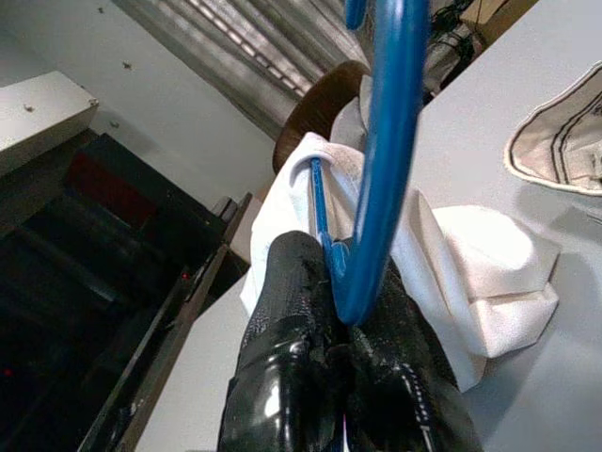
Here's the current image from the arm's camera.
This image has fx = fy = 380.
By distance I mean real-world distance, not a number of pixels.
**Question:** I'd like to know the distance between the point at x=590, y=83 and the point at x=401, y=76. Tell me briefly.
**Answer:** Around 0.194 m.

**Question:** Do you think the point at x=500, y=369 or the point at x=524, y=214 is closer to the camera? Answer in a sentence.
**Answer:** The point at x=500, y=369 sits closer.

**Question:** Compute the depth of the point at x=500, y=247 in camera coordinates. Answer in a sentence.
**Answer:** The camera is 0.229 m from the point at x=500, y=247.

